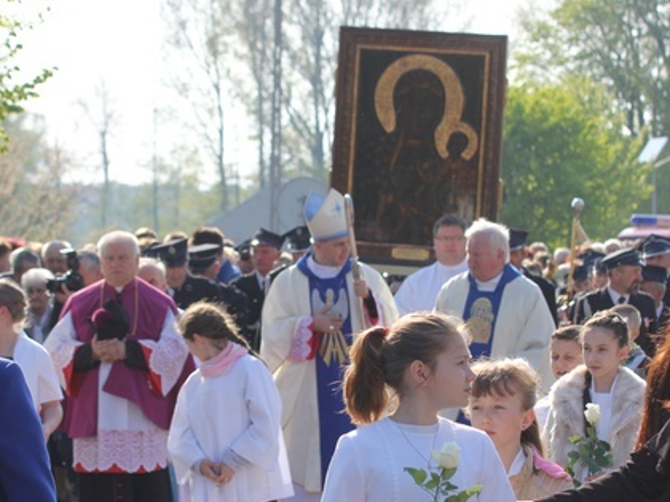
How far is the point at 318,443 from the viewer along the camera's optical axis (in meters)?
11.2

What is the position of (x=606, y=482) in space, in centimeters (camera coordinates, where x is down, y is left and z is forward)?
(69, -81, 499)

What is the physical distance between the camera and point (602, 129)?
50.9m

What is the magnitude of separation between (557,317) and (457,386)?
1195cm

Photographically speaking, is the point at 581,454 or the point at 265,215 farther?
the point at 265,215

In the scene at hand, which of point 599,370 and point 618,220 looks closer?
point 599,370

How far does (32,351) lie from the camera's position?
884cm

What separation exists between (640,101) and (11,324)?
153 ft

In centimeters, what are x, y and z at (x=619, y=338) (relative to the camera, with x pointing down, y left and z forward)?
(41, -132, 778)

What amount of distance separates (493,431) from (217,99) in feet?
142

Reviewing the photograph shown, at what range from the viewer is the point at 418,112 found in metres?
15.9

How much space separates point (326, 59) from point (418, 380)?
43582 mm

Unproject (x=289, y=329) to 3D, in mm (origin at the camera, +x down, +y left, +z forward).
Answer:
(523, 304, 11183)

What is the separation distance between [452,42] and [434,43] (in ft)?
0.55

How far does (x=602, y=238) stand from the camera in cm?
5304

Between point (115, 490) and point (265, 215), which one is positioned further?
point (265, 215)

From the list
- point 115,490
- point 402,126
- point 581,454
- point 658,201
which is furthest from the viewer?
point 658,201

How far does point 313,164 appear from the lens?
50918mm

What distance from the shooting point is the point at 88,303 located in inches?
415

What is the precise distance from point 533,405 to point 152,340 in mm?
4469

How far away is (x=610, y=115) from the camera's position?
53013 mm

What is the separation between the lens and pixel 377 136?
16100 mm

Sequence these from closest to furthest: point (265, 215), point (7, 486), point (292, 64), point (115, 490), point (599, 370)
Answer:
point (7, 486), point (599, 370), point (115, 490), point (265, 215), point (292, 64)
